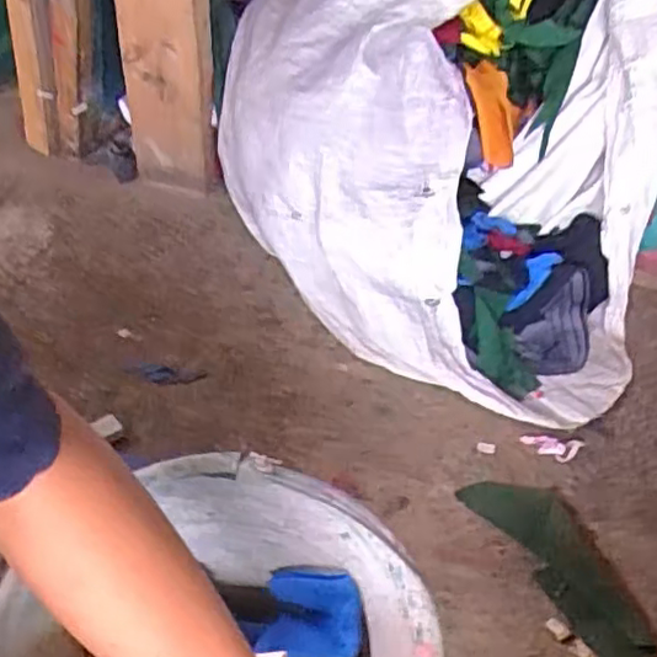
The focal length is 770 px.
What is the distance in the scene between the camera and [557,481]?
0.723 m

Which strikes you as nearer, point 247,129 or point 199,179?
point 247,129

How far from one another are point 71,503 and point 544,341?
0.641 m

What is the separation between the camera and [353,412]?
2.517 ft

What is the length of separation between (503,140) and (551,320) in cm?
22.9

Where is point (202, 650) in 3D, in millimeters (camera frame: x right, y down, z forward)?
(-51, 130, 295)

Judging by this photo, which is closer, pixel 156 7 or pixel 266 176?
pixel 266 176

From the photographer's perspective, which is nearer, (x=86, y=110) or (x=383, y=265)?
(x=383, y=265)

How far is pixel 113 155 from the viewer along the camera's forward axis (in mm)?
1131

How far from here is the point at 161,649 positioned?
0.290 metres

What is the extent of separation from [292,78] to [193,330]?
0.958 feet

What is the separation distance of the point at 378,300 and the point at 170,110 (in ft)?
1.297

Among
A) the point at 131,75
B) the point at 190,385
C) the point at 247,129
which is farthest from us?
the point at 131,75

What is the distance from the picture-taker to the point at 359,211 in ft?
2.685

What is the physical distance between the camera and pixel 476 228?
881 mm

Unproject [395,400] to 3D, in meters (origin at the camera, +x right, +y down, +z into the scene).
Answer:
(0.068, 0.075, 0.786)

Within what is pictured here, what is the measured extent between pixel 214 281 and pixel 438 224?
0.886 ft

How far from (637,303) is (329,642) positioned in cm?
61.1

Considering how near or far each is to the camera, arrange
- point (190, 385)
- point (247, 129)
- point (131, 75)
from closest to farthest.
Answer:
point (190, 385)
point (247, 129)
point (131, 75)

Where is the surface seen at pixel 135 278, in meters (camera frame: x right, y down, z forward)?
(-0.231, -0.057, 0.927)

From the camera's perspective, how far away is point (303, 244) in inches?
33.10

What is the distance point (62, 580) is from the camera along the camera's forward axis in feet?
0.930

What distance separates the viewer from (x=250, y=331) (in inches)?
33.88
